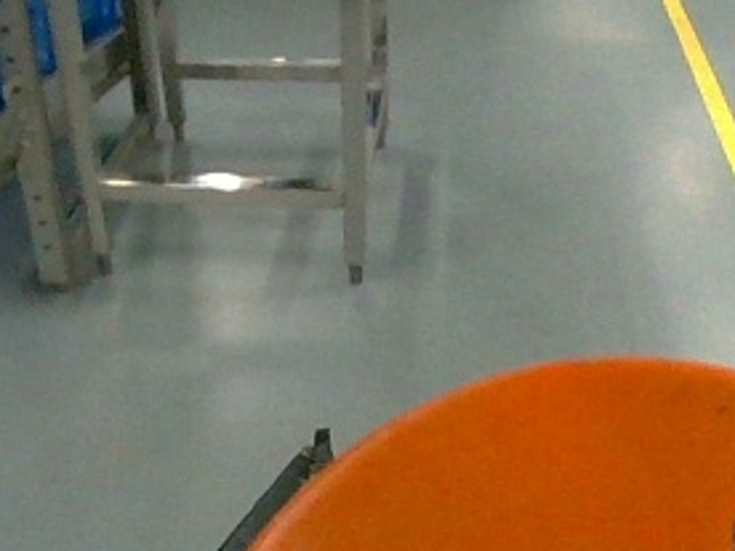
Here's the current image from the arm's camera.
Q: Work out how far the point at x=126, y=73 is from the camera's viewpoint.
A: 2452 mm
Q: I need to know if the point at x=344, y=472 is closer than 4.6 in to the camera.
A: yes
